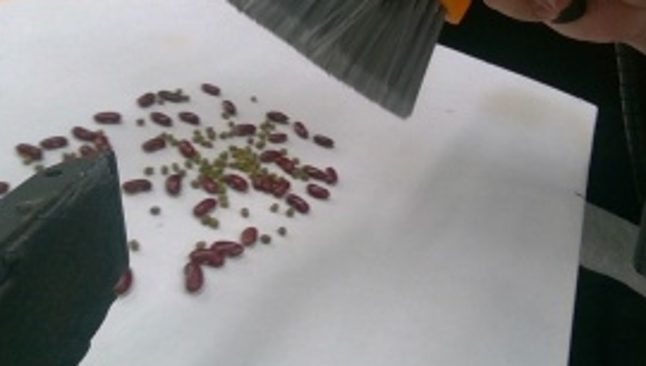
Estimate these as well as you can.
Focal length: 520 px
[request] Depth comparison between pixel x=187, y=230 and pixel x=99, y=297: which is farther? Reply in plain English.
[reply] That would be pixel x=187, y=230.
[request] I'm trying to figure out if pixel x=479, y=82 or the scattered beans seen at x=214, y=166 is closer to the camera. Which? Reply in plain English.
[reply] It looks like the scattered beans seen at x=214, y=166 is nearer.
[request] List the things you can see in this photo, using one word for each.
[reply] beans, brush, hand, paper, gripper
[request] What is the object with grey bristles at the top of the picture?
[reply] a brush
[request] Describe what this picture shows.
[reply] Dark red beans and small green ones are scattered on a white surface, with a hand and a grey-bristled brush above them and a dark gripper part at the left edge.
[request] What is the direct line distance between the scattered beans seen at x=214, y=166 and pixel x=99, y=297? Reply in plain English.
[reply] 9.6 in
